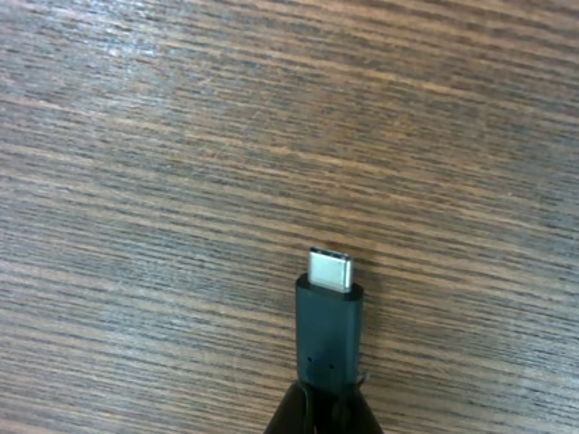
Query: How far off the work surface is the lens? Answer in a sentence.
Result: The camera is at 75mm.
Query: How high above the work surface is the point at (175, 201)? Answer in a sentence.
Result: It's 0mm up.
